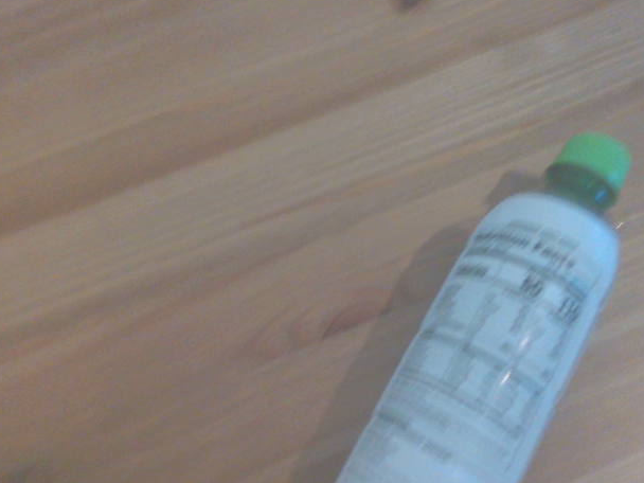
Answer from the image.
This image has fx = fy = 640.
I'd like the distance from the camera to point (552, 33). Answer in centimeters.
33.4 cm
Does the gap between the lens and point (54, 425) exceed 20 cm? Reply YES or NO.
YES
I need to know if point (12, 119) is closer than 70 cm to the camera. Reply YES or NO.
YES
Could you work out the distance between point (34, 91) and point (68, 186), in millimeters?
60 mm
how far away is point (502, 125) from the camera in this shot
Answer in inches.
12.6 in
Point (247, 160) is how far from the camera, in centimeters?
32.4 cm
